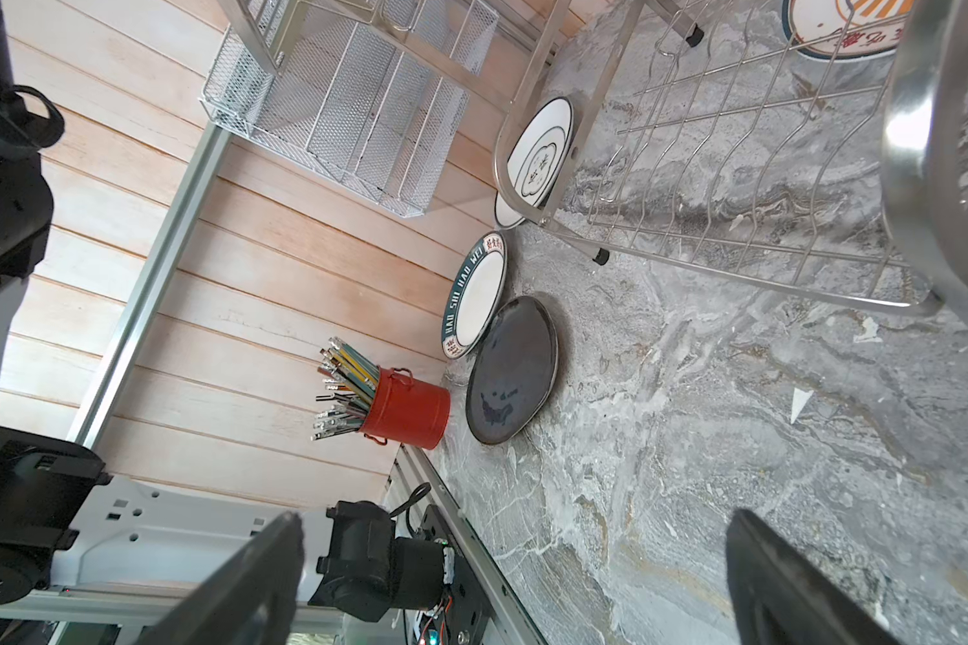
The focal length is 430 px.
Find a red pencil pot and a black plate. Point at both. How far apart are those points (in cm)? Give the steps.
Red pencil pot: pixel (410, 406), depth ≈ 62.5 cm
Black plate: pixel (518, 355), depth ≈ 51.1 cm
Difference in the image plane ≈ 17.5 cm
Depth difference = 62.5 − 51.1 = 11.4 cm
Distance = √(difference in the image plane² + depth difference²) = √(17.5² + 11.4²) = 20.9 cm
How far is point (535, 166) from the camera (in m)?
0.684
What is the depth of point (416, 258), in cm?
78.2
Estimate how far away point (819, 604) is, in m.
0.068
